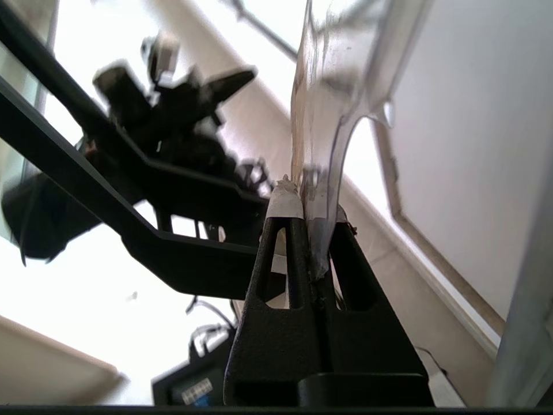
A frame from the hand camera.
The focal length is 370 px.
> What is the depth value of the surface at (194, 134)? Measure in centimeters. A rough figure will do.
About 57 cm from the camera.
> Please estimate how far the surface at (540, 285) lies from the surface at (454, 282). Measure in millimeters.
Approximately 921 mm.
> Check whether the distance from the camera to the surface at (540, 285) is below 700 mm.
yep
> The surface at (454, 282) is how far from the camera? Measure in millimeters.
I'd estimate 1177 mm.
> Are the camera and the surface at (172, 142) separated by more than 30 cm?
yep
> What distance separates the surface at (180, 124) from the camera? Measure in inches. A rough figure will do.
22 in, roughly.
